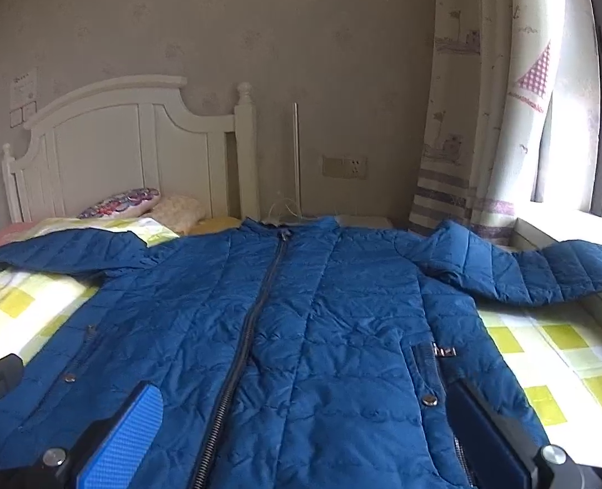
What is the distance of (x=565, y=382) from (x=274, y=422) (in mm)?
303

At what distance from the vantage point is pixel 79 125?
4.187 feet

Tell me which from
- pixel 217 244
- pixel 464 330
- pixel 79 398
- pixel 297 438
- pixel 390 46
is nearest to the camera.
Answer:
pixel 297 438

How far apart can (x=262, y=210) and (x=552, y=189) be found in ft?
3.463

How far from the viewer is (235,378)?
274 millimetres

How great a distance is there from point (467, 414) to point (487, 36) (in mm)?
894

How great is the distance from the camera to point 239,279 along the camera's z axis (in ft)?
1.544

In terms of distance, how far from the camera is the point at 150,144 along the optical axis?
129.3 cm

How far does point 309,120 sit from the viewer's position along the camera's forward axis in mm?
1249

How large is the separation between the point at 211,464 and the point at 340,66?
1.293 meters

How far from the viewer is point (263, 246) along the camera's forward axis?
1.923 feet

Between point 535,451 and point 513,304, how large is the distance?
431 mm

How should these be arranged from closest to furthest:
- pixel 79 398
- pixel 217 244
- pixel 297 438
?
pixel 297 438 < pixel 79 398 < pixel 217 244

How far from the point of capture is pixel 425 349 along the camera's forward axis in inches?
12.12

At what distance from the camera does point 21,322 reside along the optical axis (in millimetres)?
357

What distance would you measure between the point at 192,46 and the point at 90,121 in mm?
556

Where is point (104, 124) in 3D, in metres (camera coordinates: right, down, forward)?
(-0.853, -0.550, 1.272)

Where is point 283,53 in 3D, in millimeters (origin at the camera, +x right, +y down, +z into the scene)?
(-68, -735, 1170)

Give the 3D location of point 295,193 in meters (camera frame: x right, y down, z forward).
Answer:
(-0.020, -0.199, 1.341)

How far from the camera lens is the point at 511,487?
5.5 cm

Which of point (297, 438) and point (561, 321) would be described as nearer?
point (297, 438)

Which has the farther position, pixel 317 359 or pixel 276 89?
pixel 276 89

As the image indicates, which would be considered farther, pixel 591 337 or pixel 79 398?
pixel 591 337
